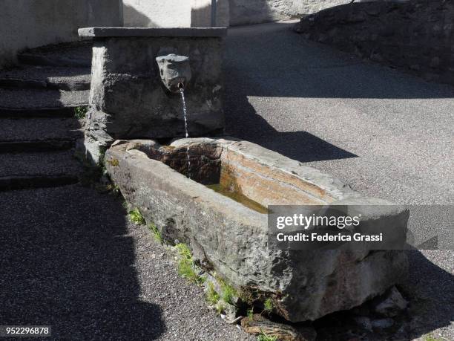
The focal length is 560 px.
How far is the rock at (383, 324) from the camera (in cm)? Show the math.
Opposite edges: (371, 325), (393, 322)
True span ~ 13.3 cm
Span in pixels = sqrt((393 - 371)**2 + (325 - 322)**2) = 22 px
Depth = focal length * true span / span in pixels = 560 * 13.3 / 22 = 338.5 cm
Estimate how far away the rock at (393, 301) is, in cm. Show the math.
Opposite edges: (376, 313), (399, 290)
True span ~ 19.4 cm
Span in pixels = sqrt((399 - 376)**2 + (313 - 290)**2) = 33 px
Depth = focal length * true span / span in pixels = 560 * 19.4 / 33 = 329.2 cm
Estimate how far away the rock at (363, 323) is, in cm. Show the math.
Opposite edges: (354, 320), (372, 325)
True span ~ 10.9 cm
Span in pixels = sqrt((372 - 354)**2 + (325 - 320)**2) = 19 px
Depth = focal length * true span / span in pixels = 560 * 10.9 / 19 = 321.3 cm
